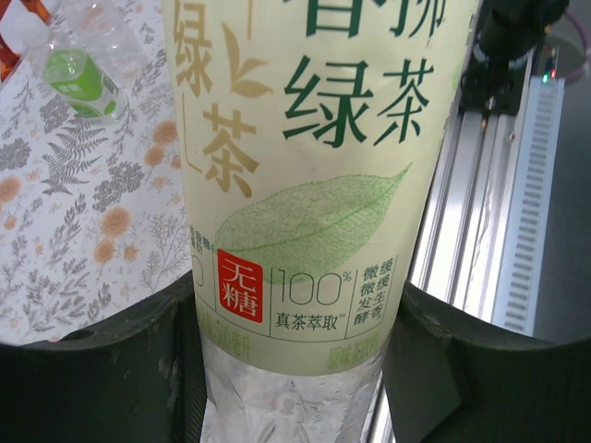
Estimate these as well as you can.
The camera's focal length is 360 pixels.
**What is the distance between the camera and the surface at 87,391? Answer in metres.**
I'd say 0.056 metres.

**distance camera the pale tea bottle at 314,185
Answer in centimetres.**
It's 6.4 centimetres away.

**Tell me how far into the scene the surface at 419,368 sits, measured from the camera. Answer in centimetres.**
About 8.9 centimetres.

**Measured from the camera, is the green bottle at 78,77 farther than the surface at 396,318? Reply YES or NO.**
YES

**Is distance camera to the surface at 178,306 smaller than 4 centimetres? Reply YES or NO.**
NO

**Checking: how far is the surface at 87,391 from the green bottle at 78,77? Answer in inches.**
Best guess: 20.3 inches.

